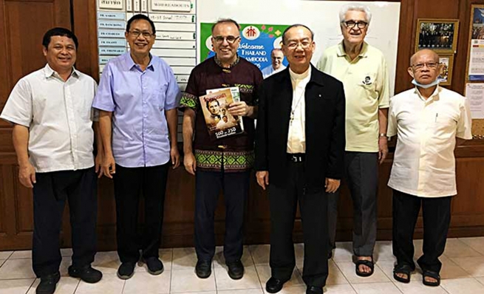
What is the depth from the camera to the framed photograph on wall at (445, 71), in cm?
325.8
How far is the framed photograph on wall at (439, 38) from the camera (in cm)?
320.1
